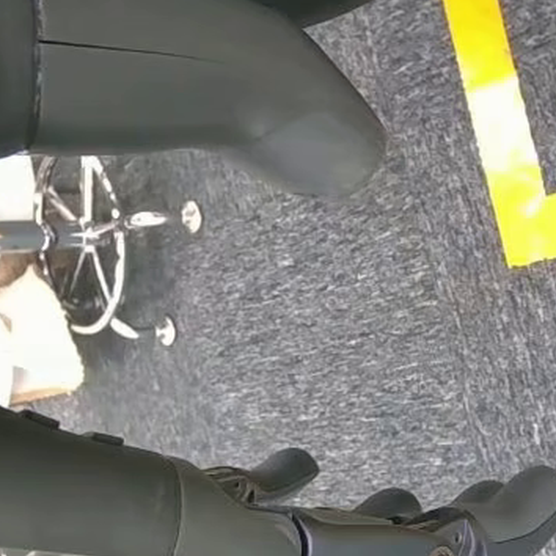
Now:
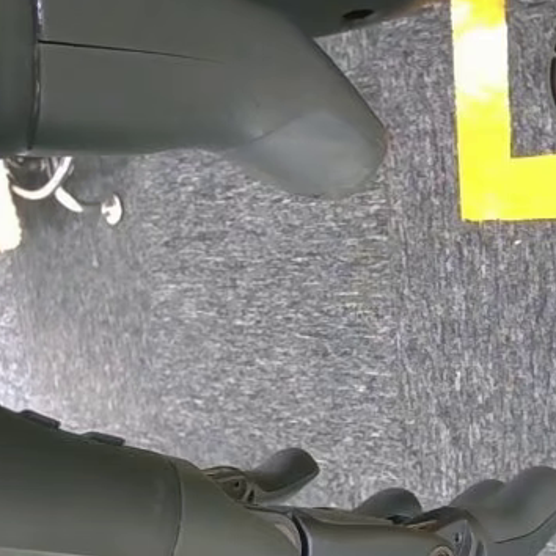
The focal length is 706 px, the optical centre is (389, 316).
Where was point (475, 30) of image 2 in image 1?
[486, 85]
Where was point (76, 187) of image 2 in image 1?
[130, 316]
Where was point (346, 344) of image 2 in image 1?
[414, 419]
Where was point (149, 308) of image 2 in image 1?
[214, 421]
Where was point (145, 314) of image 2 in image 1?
[210, 428]
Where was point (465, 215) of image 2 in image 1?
[511, 262]
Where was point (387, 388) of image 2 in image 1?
[464, 456]
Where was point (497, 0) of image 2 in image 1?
[502, 51]
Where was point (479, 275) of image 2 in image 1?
[537, 319]
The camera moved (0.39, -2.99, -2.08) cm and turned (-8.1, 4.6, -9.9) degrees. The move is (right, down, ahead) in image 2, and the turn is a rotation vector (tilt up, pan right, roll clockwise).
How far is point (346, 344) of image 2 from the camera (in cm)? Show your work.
Same point in image 1: (414, 419)
Lens distortion: small
With the camera's turn undone = (414, 419) rotated by (8.1, -4.6, 9.9) degrees = (348, 317)
Parallax in y = 317 − 344 = -27 px
Pixels from centre = 317 − 316 = 1 px
Depth = (focal length × move down − pixels from centre × move ahead) ÷ parallax = (706 × (-2.99) − 1 × (-2.08)) ÷ (-27) = (-2110.94 − (-2.08)) ÷ (-27) = -2108.86 ÷ (-27) = 78.1 cm
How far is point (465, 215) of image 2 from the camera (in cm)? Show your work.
Same point in image 1: (511, 262)
Lens distortion: small
With the camera's turn undone = (511, 262) rotated by (8.1, -4.6, 9.9) degrees = (471, 179)
Parallax in y = 179 − 215 = -36 px
Pixels from centre = 179 − 316 = -137 px
Depth = (focal length × move down − pixels from centre × move ahead) ÷ parallax = (706 × (-2.99) − (-137) × (-2.08)) ÷ (-36) = (-2110.94 − 284.96) ÷ (-36) = -2395.9 ÷ (-36) = 66.6 cm
